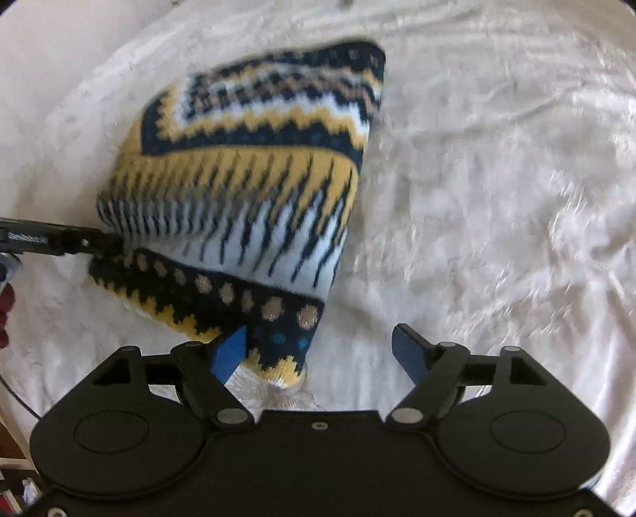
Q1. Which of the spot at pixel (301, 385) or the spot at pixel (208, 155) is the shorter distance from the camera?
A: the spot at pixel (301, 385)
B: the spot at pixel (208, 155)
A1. A

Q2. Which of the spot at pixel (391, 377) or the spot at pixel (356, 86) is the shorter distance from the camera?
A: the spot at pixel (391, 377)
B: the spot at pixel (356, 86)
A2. A

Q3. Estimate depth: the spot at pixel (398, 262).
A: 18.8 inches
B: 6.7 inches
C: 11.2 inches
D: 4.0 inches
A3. B

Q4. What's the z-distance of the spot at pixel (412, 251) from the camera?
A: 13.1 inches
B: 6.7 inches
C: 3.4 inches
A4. B

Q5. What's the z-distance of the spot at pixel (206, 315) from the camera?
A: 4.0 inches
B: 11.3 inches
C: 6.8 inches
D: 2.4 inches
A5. C

